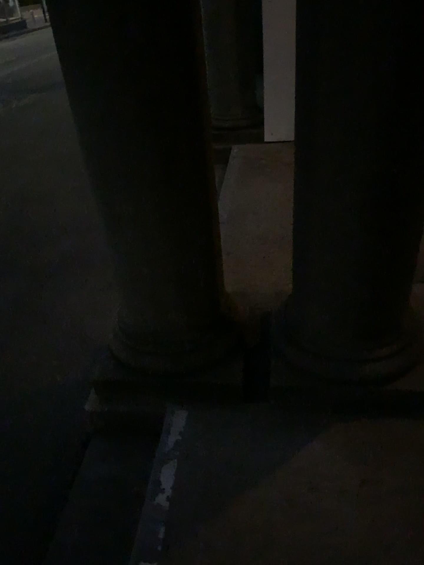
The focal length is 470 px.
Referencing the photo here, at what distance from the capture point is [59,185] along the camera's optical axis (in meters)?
4.43

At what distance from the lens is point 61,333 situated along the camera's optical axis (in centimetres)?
251

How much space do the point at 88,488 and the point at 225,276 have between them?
3.88ft

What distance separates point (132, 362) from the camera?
5.84 feet

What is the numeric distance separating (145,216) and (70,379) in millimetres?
1108

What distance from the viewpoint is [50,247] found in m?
3.38

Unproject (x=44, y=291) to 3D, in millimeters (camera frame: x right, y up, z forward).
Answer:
(-1032, -92, 2893)

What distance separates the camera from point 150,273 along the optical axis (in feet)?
5.13

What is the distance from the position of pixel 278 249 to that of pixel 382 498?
1458 millimetres

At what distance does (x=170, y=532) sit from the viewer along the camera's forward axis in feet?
4.54

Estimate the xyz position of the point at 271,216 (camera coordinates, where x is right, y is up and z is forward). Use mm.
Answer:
(381, 378, 2941)

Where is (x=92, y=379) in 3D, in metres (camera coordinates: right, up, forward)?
(-0.49, -0.42, 1.92)

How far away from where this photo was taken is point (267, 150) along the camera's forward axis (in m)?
3.88

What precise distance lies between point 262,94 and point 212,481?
345 centimetres

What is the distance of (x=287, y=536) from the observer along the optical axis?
134 cm

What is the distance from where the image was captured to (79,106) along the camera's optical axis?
1.33 m
